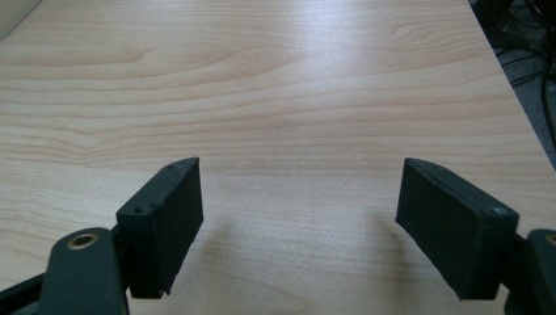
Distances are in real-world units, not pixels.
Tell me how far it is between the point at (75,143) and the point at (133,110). Going straight from the point at (75,143) to the point at (133,110) covers 3.1 cm.
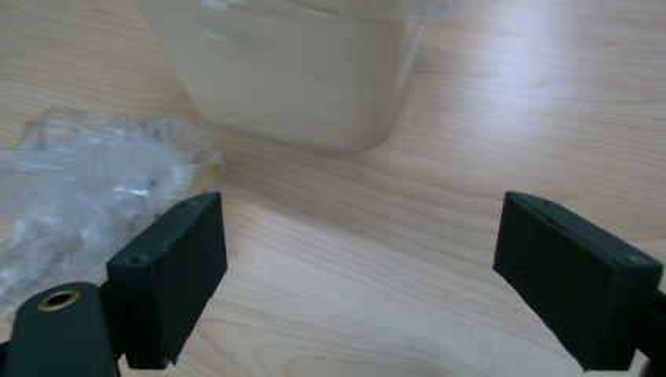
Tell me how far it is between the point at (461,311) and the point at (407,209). Going straight from the point at (461,311) to the point at (407,209) covers 5.7 cm.
